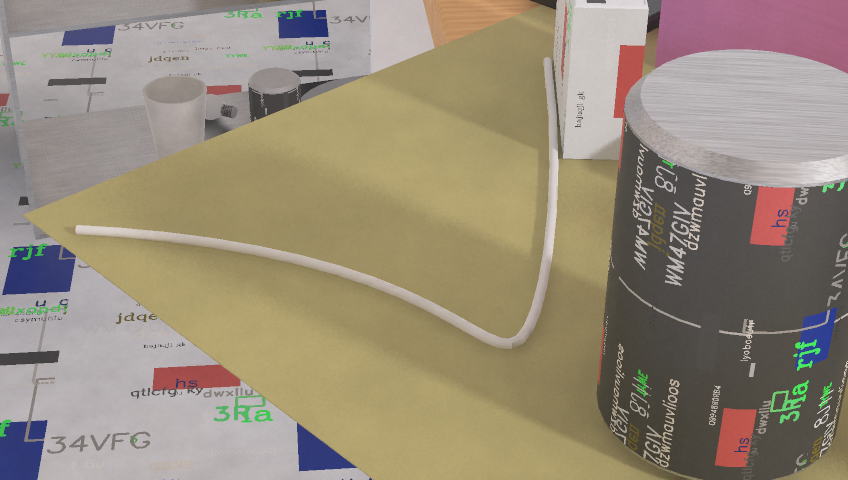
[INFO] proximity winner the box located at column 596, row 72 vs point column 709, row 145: point column 709, row 145
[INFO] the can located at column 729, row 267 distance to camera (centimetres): 38.8
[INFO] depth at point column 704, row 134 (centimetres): 38.5
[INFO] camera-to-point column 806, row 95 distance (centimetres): 40.5
